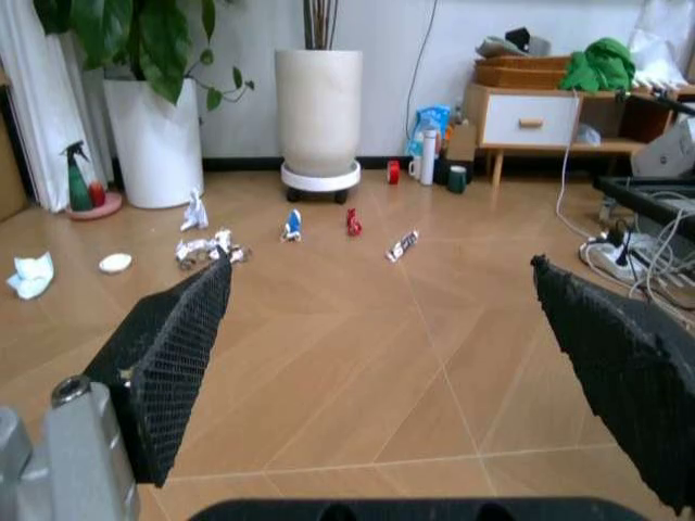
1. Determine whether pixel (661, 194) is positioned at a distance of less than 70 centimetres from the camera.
nope
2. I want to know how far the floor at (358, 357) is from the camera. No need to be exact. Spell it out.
eighty-four centimetres
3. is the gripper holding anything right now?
no, its jaws are open and there's nothing between them.
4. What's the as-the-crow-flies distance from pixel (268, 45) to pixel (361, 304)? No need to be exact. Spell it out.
one hundred thirty-four centimetres
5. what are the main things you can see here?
potted plants, crumpled wrappers, cables, spray bottle, wooden cabinet
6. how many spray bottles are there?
there's one spray bottle, over on the left.
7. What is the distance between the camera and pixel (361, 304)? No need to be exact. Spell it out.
one hundred one centimetres
